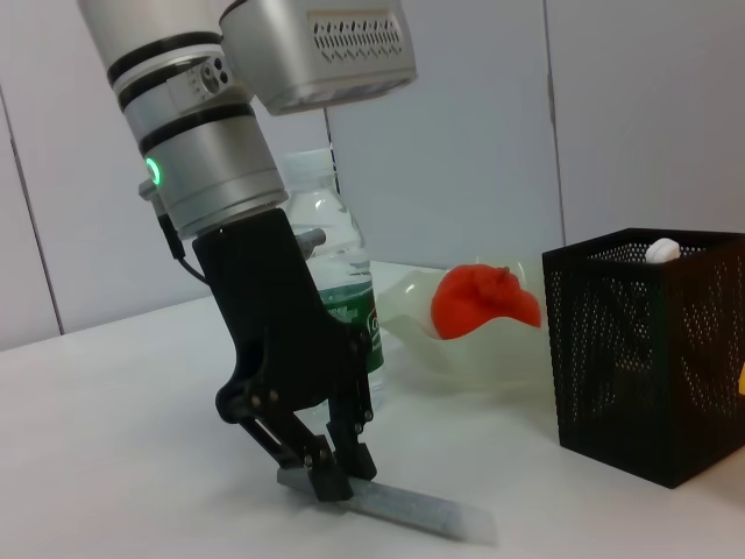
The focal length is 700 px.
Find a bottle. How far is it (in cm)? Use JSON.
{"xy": [338, 262], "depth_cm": 45.2}
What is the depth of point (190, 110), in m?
0.295
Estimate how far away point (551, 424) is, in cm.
42.2
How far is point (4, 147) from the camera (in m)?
0.790
